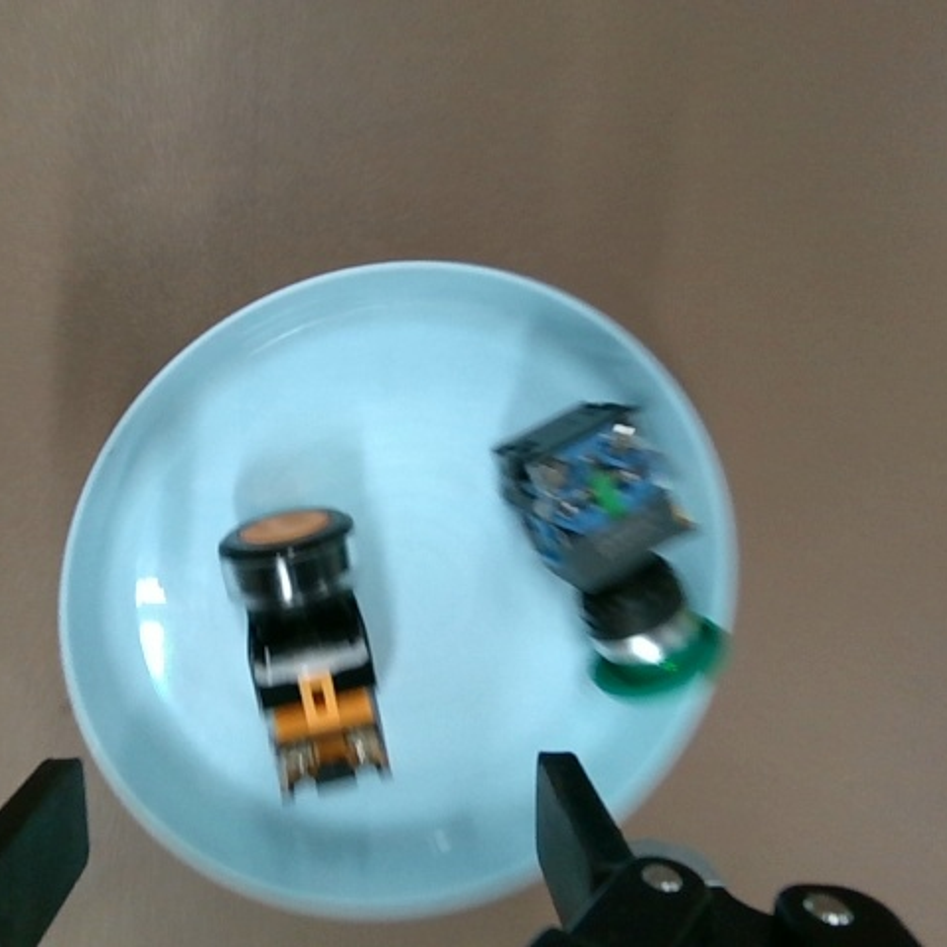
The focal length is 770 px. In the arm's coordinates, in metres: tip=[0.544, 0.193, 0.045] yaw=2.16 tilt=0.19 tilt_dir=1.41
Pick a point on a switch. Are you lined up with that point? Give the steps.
Switch: pixel (300, 650)
Going straight down, the gripper lands at: (306, 712)
Gap right in the image ~ 0.000 m
Gap up in the image ~ 0.016 m
Image right, in the arm's axes = (cos(yaw), sin(yaw)) = (cos(2.16), sin(2.16)) = (-0.556, 0.831)
Image up, in the arm's axes = (-sin(yaw), cos(yaw)) = (-0.831, -0.556)
Move = gap right * image right + gap up * image up = 0.000 * (-0.556, 0.831) + 0.016 * (-0.831, -0.556) = (-0.013, -0.009) m
Goal = tip + move = (0.544, 0.193) + (-0.013, -0.009) = (0.531, 0.184) m
Distance to move = sqrt((-0.013)**2 + (-0.009)**2) = 0.016 m
Lined up (within 0.02 m)? 0.016 < 0.02, so yes
